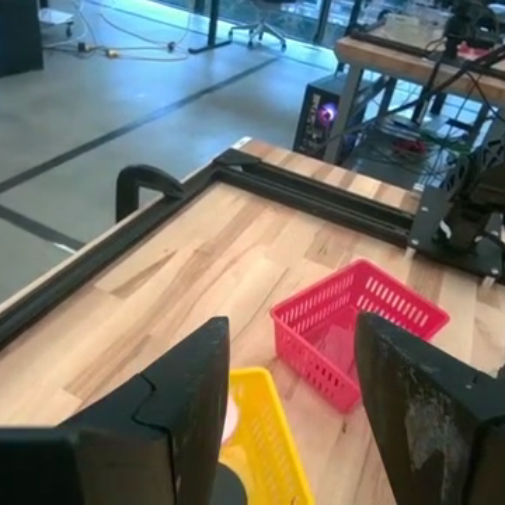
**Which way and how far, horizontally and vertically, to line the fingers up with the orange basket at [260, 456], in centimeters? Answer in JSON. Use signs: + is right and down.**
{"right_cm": -0.7, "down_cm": 21.0}

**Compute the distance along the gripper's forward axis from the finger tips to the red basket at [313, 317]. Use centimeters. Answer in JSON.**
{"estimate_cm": 32.9}

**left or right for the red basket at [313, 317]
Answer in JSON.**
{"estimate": "right"}

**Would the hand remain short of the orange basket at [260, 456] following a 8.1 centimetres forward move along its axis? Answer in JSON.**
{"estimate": true}

